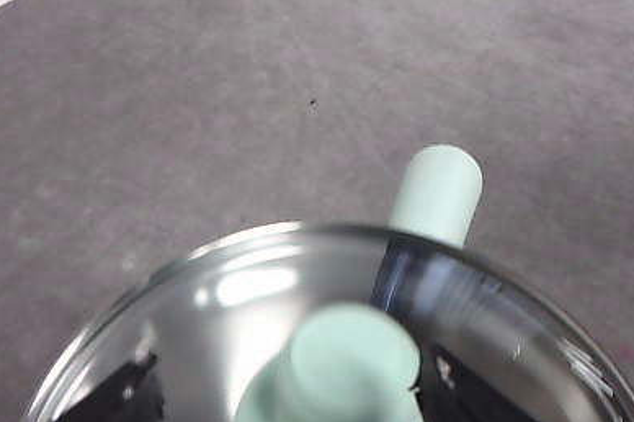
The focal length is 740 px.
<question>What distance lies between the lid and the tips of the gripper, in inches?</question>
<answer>4.1</answer>
